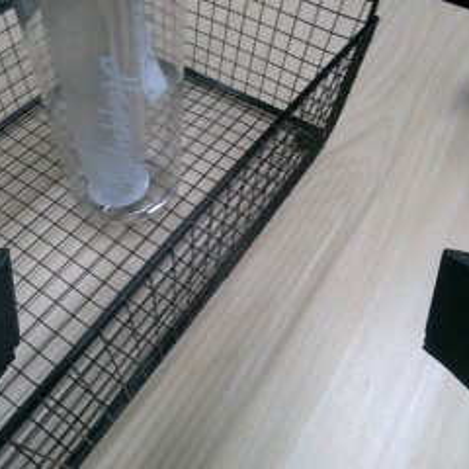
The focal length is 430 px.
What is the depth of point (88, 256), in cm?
26.9
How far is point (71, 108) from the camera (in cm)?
19.6
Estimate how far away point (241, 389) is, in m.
0.228
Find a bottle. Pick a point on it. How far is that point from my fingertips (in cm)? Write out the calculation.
Where the fingertips would meet: pixel (220, 262), depth ≈ 11.4 cm
Bottle: pixel (104, 43), depth ≈ 16.8 cm
Forward = object depth − fingertip depth = 16.8 − 11.4 = 5.4 cm
Right of the fingertips ≈ -4.1 cm
Down from the fingertips ≈ -8.3 cm
Distance = √(forward² + right² + down²) = √(5.4² + (-4.1)² + (-8.3)²) = 10.7 cm
